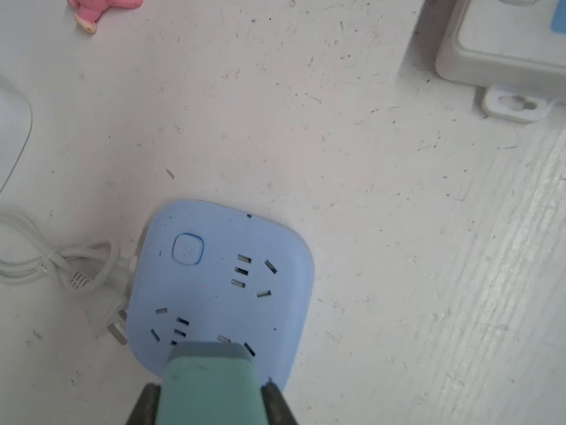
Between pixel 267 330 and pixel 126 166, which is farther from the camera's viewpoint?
pixel 126 166

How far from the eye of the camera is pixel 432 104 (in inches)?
7.81

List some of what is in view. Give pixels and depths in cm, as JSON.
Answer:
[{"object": "teal plug", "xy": [212, 420], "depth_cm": 6.8}, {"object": "blue square socket", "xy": [219, 277], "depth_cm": 17.6}]

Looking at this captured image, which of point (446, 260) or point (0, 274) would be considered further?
point (0, 274)

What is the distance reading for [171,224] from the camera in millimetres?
181

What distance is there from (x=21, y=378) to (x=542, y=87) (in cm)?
36.2

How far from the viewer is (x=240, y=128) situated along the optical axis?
21.0 cm

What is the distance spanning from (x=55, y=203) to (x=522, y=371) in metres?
0.296

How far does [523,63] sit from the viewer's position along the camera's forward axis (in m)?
0.167

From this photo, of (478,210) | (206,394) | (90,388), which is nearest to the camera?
(206,394)

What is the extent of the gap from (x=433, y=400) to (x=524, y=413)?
0.037 m

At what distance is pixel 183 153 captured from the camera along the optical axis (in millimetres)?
213

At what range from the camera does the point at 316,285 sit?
20.1 cm

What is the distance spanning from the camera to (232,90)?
0.211 meters

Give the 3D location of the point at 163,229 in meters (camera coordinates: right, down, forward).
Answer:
(-0.069, 0.009, 0.181)

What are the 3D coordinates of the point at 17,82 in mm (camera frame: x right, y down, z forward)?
(-219, -102, 234)

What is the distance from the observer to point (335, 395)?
19.8cm

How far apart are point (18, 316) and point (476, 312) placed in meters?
0.303
